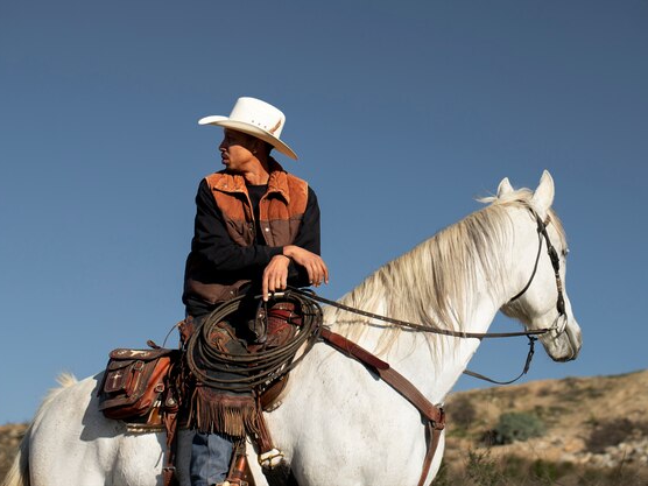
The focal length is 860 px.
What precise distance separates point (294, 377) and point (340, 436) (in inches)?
21.5

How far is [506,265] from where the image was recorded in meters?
5.88

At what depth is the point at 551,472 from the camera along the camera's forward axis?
54.1ft

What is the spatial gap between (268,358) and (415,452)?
1076mm

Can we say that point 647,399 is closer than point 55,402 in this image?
No

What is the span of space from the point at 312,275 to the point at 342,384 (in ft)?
2.44

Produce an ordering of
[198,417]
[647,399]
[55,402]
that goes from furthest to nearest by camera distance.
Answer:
[647,399], [55,402], [198,417]

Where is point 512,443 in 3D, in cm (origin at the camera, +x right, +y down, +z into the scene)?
(828, 883, 3797)

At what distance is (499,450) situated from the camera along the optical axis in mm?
34829

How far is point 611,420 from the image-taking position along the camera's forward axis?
4134 cm

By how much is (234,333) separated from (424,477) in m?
1.53

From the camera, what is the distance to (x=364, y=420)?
17.1 feet

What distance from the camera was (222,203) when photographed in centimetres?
588

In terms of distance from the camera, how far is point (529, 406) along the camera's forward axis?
4951cm

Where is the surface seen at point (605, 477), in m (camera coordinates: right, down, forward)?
(5.13, 4.27, 15.74)

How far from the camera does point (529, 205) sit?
6118 mm

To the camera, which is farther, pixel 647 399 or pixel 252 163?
pixel 647 399

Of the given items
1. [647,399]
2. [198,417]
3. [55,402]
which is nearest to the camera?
[198,417]

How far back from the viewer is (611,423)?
39614 millimetres

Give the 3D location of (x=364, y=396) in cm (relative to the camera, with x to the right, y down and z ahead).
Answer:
(25, 95, 529)

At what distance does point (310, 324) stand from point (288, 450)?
2.65 feet

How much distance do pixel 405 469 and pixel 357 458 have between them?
31cm

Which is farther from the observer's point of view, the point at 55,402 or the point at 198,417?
the point at 55,402
